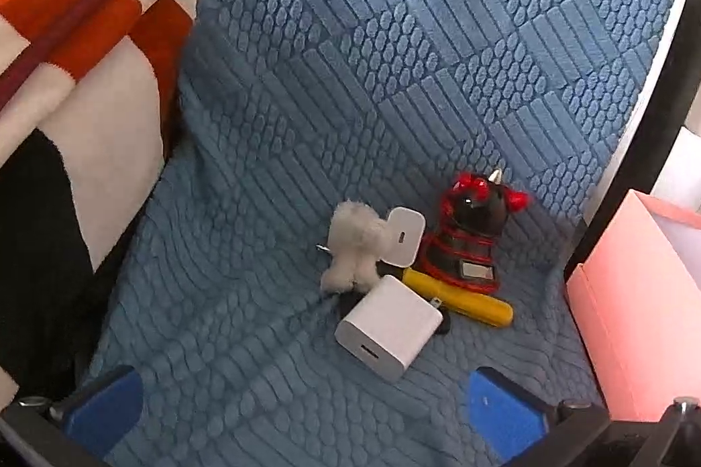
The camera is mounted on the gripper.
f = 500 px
pixel of the blue cover: (442, 35)
